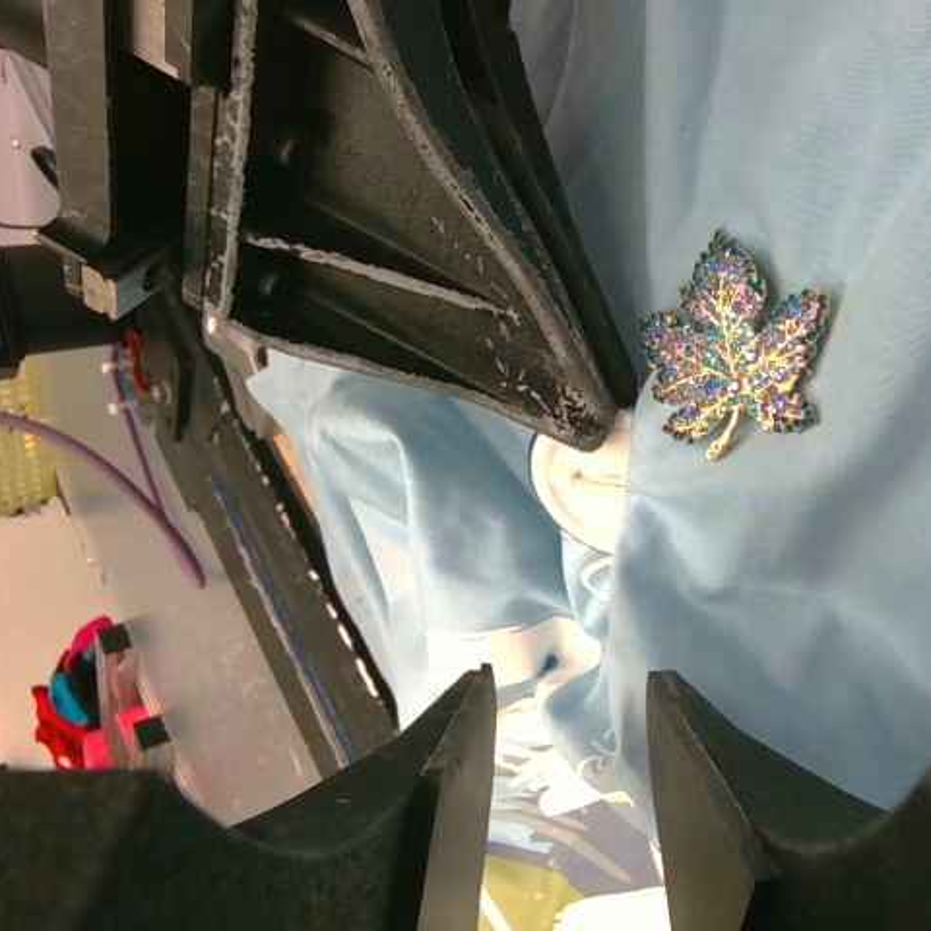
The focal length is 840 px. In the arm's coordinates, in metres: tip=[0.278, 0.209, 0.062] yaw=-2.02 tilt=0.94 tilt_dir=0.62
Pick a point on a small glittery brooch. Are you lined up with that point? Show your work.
Small glittery brooch: at (730, 357)
Spot straight below the gripper: (708, 617)
Gap right in the picture: about -0.004 m
Gap up in the picture: about 0.051 m
Picture right, in the arm's axes = (cos(yaw), sin(yaw)) = (cos(-2.02), sin(-2.02)) = (-0.434, -0.901)
Picture up, in the arm's axes = (-sin(yaw), cos(yaw)) = (0.901, -0.434)
Move = gap right * picture right + gap up * picture up = -0.004 * (-0.434, -0.901) + 0.051 * (0.901, -0.434) = (0.048, -0.019) m
Goal = tip + move = (0.278, 0.209) + (0.048, -0.019) = (0.326, 0.190) m
Length of the move = sqrt(0.048^2 + (-0.019)^2) = 0.052 m
Lined up (within 0.02 m)? 0.052 >= 0.02, so no
